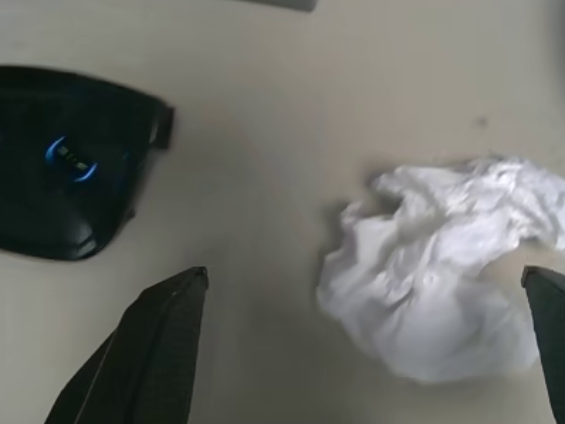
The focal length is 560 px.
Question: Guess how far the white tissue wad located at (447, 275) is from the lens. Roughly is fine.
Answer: 14 centimetres

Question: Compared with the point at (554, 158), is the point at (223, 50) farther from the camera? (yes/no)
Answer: yes

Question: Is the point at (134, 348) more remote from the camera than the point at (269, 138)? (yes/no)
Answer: no

